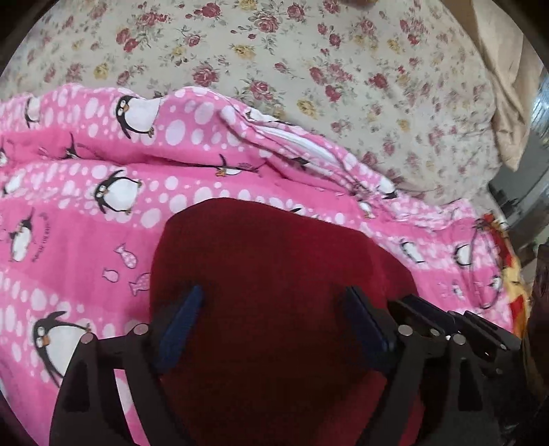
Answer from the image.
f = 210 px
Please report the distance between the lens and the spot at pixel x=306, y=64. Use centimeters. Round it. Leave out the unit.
20
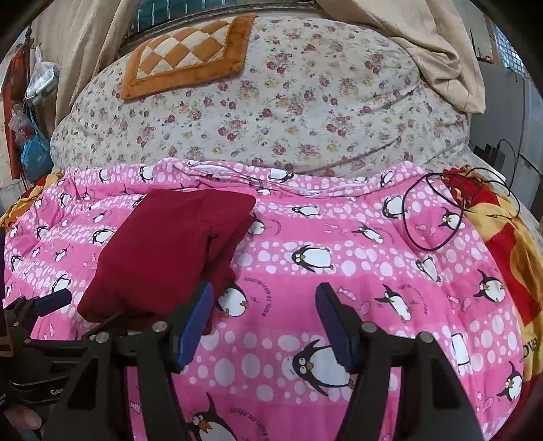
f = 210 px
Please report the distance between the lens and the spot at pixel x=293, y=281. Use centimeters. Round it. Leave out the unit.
22
